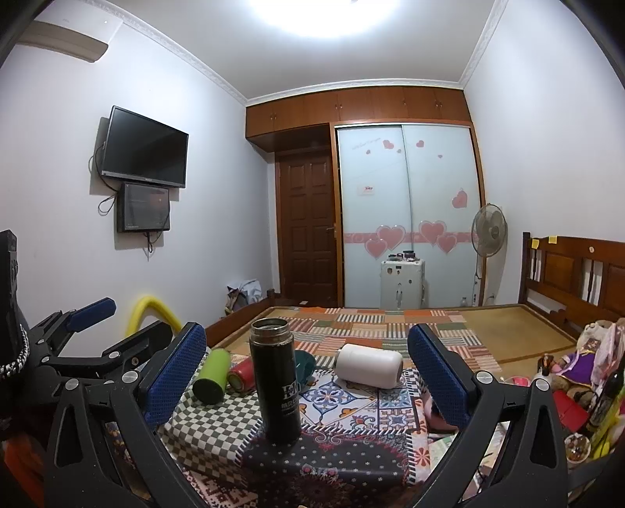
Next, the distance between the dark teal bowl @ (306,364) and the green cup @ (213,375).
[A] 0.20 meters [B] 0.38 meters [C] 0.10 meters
A
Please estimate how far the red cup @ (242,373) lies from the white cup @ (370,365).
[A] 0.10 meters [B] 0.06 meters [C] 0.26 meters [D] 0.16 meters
C
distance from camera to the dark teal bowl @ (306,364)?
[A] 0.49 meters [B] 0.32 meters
A
